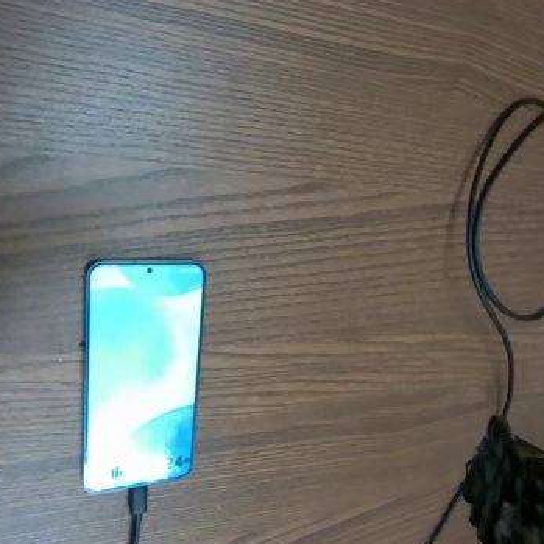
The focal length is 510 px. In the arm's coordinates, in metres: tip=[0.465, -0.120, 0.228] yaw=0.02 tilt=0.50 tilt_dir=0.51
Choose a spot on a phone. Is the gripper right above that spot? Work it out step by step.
Phone: pixel (142, 292)
Spot straight below the gripper: (68, 249)
Error right in the image ≈ 0.041 m
Error up in the image ≈ -0.028 m
Image right, in the arm's axes = (cos(yaw), sin(yaw)) = (cos(0.02), sin(0.02)) = (1.000, 0.020)
Image up, in the arm's axes = (-sin(yaw), cos(yaw)) = (-0.020, 1.000)
Move = error right * image right + error up * image up = 0.041 * (1.000, 0.020) + (-0.028) * (-0.020, 1.000) = (0.042, -0.027) m
Target = tip + move = (0.465, -0.120) + (0.042, -0.027) = (0.507, -0.147) m
Length of the move = sqrt(0.042^2 + (-0.027)^2) = 0.050 m
Lined up (within 0.02 m)? 0.050 >= 0.02, so no
